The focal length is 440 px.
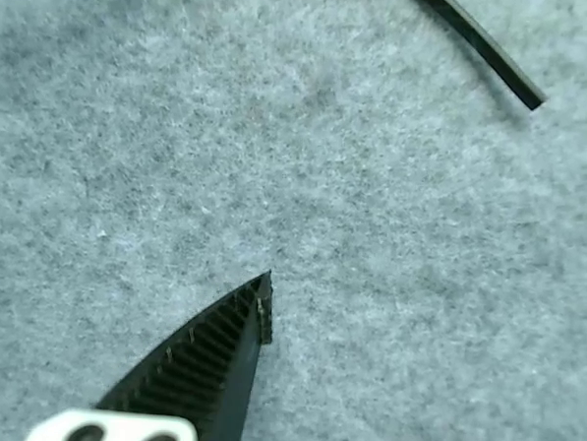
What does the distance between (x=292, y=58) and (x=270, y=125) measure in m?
0.018

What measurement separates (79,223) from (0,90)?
0.138 feet

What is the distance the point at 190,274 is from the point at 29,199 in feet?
0.164

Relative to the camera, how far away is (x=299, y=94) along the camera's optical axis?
119 millimetres

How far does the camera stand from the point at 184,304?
0.414ft

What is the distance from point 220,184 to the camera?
0.123 m

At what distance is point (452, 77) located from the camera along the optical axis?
0.385 feet

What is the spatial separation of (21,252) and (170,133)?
0.055 m

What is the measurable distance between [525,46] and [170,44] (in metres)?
0.093

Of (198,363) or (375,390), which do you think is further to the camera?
(375,390)

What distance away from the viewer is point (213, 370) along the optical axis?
93 mm

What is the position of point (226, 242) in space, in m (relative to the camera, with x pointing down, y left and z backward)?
(0.006, 0.019, -0.124)

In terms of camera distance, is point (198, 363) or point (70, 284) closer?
point (198, 363)

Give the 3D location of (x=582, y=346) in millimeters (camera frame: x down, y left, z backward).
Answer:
(35, -82, -124)

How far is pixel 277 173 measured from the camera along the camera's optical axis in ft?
0.398

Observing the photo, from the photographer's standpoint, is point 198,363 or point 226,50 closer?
point 198,363

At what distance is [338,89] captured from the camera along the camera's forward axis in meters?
0.119

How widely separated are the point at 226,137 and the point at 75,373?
0.269 feet

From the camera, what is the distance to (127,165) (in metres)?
0.124

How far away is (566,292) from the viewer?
123 mm

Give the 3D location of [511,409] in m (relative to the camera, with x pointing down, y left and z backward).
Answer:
(0.055, -0.063, -0.127)
